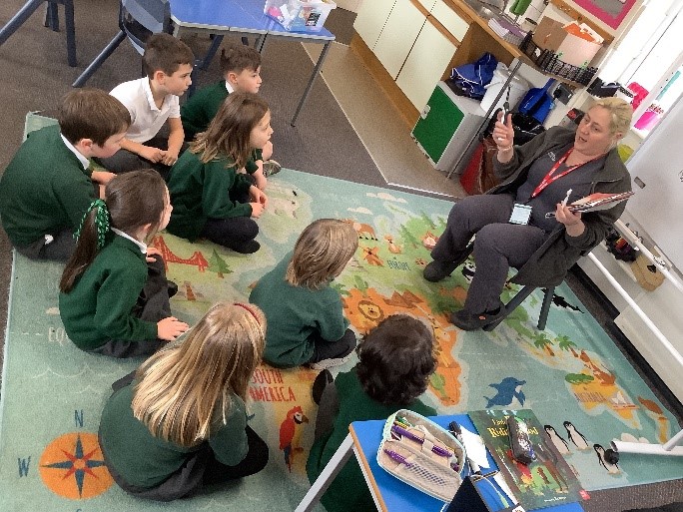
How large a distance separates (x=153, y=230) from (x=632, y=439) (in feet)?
8.43

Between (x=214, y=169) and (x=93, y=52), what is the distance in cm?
192

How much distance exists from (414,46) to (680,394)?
332cm

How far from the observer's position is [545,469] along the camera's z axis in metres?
1.45

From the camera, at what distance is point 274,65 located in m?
4.44

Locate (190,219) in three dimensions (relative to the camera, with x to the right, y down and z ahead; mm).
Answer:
(-702, -172, 2422)

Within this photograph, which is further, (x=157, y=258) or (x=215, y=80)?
(x=215, y=80)

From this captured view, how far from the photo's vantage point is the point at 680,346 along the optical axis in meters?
3.17

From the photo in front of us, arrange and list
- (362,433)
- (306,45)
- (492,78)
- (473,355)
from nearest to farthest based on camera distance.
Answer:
(362,433)
(473,355)
(492,78)
(306,45)

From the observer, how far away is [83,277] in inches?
66.2

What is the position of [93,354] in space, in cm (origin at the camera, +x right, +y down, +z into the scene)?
(-90, 36, 189)

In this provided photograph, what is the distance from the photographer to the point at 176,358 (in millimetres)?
1298

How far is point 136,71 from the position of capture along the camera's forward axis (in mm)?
3492

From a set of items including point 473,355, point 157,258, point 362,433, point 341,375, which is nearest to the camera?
point 362,433

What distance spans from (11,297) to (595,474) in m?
2.60

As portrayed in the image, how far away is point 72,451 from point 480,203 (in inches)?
86.5

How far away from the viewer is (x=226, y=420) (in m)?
1.37

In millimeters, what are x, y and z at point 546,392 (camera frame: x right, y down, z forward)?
(1071, 714, 2723)

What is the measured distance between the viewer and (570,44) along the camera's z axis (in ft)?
11.7

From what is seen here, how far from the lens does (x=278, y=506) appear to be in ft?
5.67

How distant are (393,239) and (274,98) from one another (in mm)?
1621

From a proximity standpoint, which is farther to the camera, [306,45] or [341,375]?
[306,45]

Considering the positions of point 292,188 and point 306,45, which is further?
point 306,45
